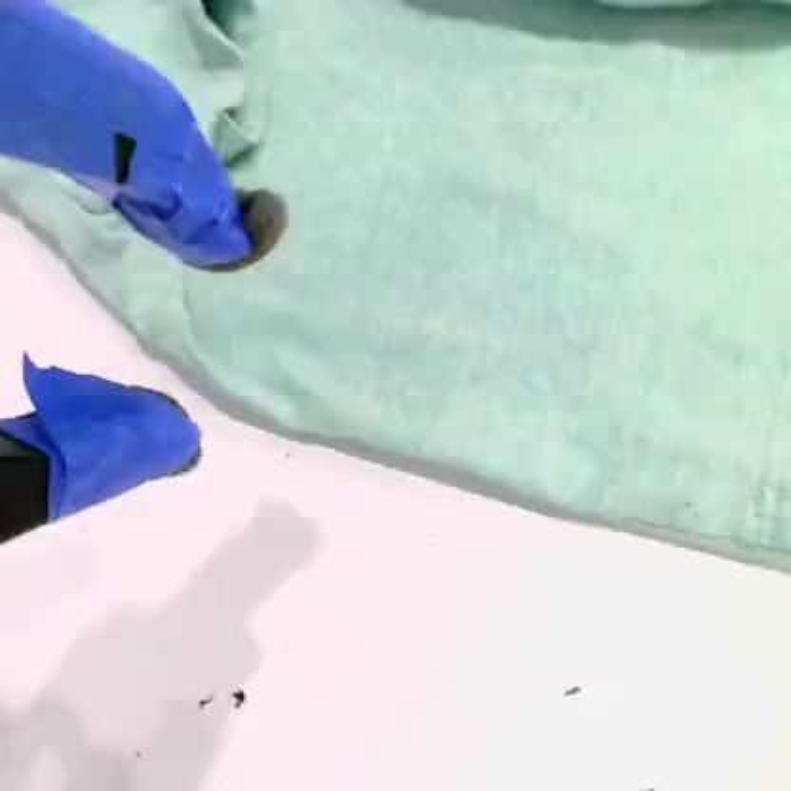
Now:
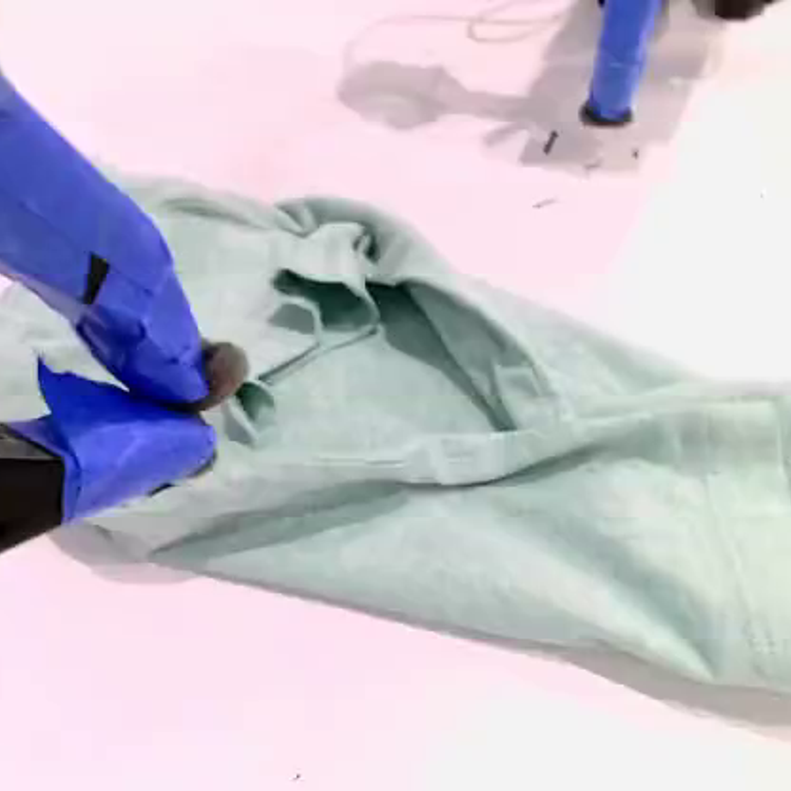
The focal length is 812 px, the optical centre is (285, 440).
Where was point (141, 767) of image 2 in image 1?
[120, 542]
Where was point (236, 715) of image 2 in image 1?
[214, 486]
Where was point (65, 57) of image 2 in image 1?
out of view
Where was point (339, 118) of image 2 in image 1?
out of view
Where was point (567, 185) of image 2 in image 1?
out of view
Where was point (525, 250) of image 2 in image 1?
out of view
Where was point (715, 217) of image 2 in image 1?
out of view
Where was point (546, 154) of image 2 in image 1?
out of view
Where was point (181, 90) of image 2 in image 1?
out of view
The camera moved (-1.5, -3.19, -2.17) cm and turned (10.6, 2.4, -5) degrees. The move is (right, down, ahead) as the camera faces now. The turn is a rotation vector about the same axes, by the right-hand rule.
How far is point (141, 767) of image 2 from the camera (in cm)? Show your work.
Same point in image 1: (120, 542)
Lens distortion: too large to triangulate
Depth ≈ 20.7 cm
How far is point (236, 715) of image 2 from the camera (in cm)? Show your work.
Same point in image 1: (214, 486)
Lens distortion: too large to triangulate
Depth ≈ 21.1 cm
